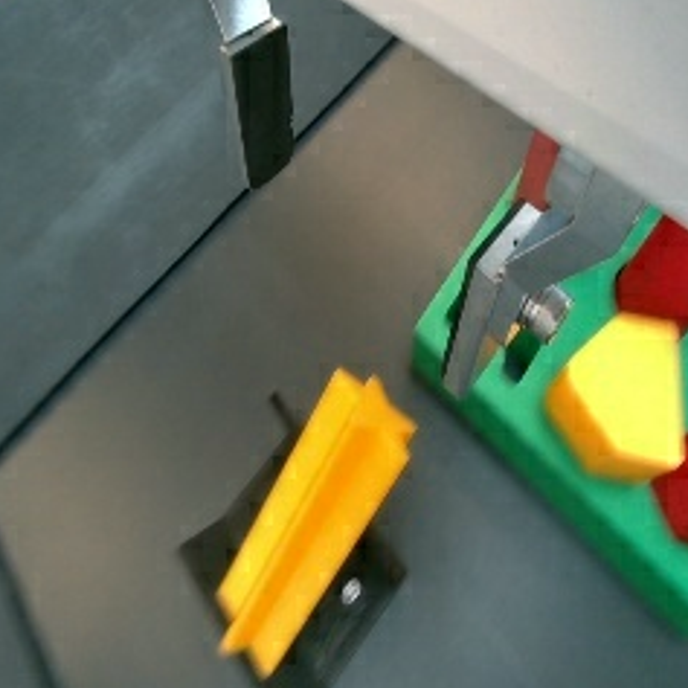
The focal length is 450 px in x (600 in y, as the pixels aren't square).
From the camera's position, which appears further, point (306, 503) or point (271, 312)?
point (271, 312)

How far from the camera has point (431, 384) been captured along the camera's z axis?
0.368 m

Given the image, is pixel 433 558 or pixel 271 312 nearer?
pixel 433 558

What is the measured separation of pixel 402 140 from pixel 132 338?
291 mm

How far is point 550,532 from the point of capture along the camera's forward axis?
329 mm

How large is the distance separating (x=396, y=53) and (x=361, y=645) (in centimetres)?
42.4

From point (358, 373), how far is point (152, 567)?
197mm

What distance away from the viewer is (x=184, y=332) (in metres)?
0.401

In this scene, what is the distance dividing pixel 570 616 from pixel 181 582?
28.0 cm

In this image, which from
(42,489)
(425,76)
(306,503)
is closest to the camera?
(306,503)

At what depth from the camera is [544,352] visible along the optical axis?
1.039ft

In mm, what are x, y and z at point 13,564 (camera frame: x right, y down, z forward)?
(-264, 132, 353)

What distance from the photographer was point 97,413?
385 mm

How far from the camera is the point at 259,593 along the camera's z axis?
264 mm

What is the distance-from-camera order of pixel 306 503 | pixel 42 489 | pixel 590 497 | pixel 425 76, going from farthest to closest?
1. pixel 425 76
2. pixel 42 489
3. pixel 590 497
4. pixel 306 503

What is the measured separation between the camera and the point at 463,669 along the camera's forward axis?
1.012 feet

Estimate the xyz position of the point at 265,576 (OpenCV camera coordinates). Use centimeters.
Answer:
(-4.5, 10.0, 26.0)

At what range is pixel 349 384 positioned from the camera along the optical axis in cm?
25.0

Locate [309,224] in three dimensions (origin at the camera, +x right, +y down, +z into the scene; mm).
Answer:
(-33, -84, 423)

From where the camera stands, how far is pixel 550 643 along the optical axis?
1.013ft

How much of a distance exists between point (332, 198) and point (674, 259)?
271mm

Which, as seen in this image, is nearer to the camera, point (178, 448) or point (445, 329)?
point (445, 329)

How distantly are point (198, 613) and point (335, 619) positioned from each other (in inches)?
4.02
